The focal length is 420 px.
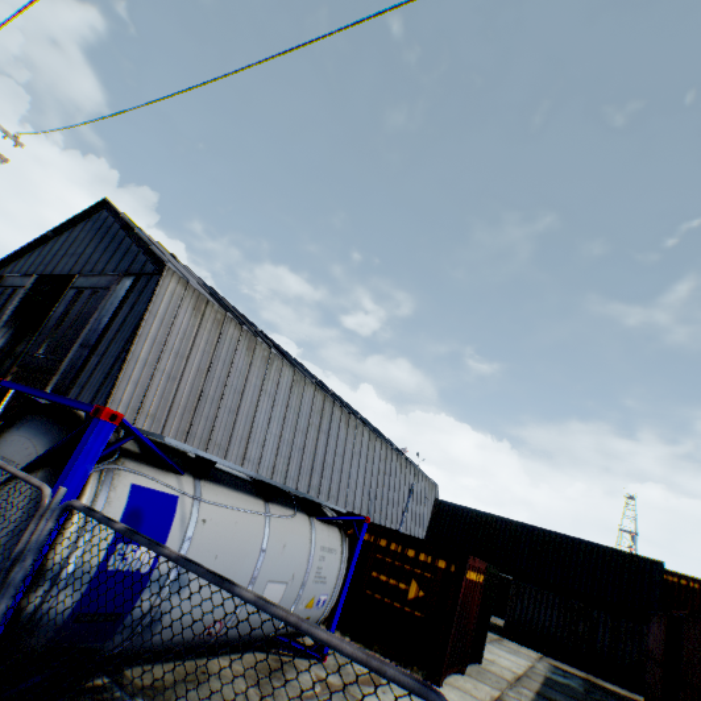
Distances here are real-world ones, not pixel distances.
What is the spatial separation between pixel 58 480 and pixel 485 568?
11773 millimetres

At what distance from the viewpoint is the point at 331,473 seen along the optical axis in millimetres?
33074

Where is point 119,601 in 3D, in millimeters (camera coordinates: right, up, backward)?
(-2712, -2980, -4985)

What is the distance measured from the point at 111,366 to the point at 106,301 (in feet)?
16.6

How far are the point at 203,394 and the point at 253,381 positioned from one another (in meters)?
4.09

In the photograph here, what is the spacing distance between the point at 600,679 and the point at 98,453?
24.6 m

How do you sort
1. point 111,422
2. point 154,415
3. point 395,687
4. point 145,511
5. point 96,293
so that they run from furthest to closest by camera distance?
point 96,293 → point 154,415 → point 395,687 → point 145,511 → point 111,422

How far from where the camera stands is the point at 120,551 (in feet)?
16.1

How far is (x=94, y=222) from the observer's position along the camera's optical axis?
30.2 m

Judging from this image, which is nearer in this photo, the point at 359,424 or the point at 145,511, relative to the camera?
the point at 145,511

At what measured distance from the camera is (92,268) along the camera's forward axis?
2654cm

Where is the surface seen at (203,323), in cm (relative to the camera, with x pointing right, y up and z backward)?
(-789, 137, -2346)

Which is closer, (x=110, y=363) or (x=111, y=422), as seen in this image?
(x=111, y=422)

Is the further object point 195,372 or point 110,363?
point 195,372

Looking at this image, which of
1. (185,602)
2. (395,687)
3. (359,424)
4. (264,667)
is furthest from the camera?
(359,424)

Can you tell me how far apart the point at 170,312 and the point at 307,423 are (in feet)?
43.4

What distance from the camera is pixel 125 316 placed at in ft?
71.7

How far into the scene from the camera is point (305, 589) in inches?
312

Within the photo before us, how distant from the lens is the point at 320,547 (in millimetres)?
8390

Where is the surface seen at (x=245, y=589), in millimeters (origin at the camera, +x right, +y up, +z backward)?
(-619, -1438, -2489)

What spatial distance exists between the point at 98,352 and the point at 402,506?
34.4m

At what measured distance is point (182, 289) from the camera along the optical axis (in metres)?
22.5

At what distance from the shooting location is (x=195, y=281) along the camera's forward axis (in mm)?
28330
